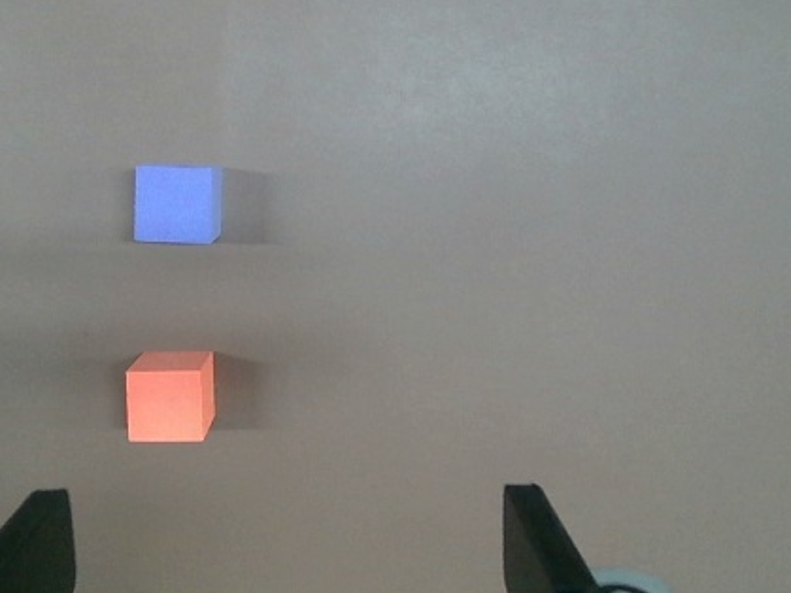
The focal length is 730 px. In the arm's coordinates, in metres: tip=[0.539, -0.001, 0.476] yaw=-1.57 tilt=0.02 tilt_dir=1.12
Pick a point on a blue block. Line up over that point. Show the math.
Blue block: at (178, 201)
Where the gripper would land: (330, 243)
Gap right in the picture: about -0.118 m
Gap up in the picture: about 0.043 m
Picture right, in the arm's axes = (cos(yaw), sin(yaw)) = (cos(-1.57), sin(-1.57)) = (0.001, -1.000)
Picture up, in the arm's axes = (-sin(yaw), cos(yaw)) = (1.000, 0.001)
Move = gap right * picture right + gap up * picture up = -0.118 * (0.001, -1.000) + 0.043 * (1.000, 0.001) = (0.043, 0.118) m
Goal = tip + move = (0.539, -0.001) + (0.043, 0.118) = (0.582, 0.117) m
Length of the move = sqrt(0.043^2 + 0.118^2) = 0.126 m
Lined up to begin with (within 0.02 m)? 0.126 >= 0.02, so no
